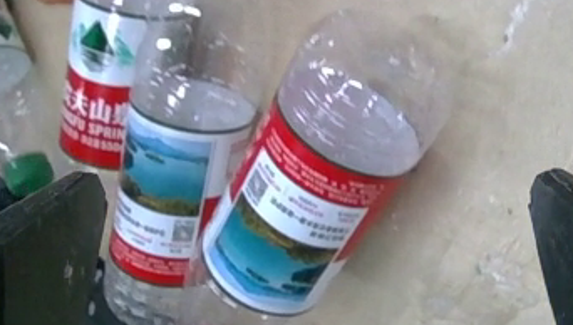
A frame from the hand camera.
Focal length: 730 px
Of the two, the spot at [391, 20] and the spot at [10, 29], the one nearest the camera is the spot at [391, 20].
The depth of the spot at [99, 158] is 0.402m.
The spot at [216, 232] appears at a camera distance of 0.321m.
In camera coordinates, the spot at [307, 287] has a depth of 0.316m.
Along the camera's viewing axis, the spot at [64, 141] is 0.409m out.
